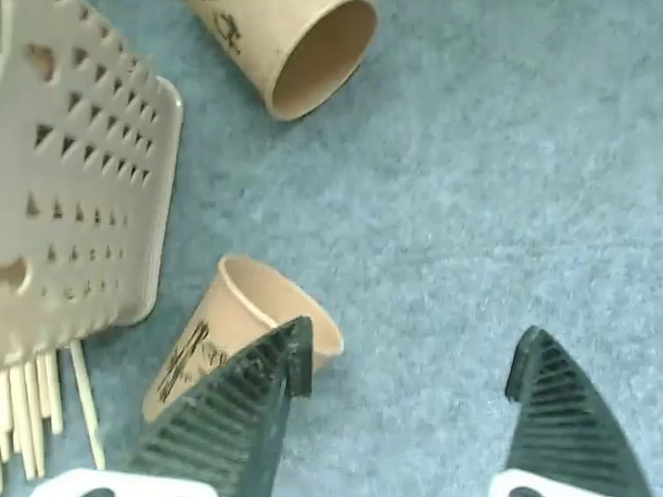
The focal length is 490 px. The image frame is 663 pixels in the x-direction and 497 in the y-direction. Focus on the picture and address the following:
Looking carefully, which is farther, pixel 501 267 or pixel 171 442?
pixel 501 267

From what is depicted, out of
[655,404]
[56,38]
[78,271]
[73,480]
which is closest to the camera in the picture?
[73,480]

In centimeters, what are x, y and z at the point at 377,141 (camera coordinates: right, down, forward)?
(2.7, -6.3, 28.5)

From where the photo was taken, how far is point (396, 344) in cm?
28.4

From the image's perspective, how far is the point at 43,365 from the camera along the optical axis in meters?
0.286

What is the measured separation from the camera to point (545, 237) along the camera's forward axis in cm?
27.9

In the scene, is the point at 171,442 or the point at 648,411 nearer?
the point at 171,442

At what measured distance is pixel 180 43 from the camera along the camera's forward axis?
290 mm

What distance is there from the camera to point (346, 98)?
0.938ft

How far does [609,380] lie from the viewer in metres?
0.276

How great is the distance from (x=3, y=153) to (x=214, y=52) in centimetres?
16.7

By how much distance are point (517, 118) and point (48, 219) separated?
0.791ft

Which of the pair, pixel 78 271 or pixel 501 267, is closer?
pixel 78 271

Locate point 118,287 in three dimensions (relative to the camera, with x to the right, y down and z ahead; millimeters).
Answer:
(-105, 19, 244)

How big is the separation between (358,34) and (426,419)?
8.58 inches

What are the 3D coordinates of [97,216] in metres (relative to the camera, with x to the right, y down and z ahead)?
(-0.101, -0.014, 0.214)

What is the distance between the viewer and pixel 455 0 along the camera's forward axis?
283mm

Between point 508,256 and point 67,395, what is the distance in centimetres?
26.9

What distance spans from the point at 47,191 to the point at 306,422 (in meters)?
0.185

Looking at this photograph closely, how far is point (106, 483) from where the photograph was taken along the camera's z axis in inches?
2.91

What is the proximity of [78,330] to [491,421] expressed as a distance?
22.0 centimetres

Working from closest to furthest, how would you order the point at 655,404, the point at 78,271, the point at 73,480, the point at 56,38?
the point at 73,480 → the point at 56,38 → the point at 78,271 → the point at 655,404

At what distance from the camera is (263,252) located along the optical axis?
288 millimetres
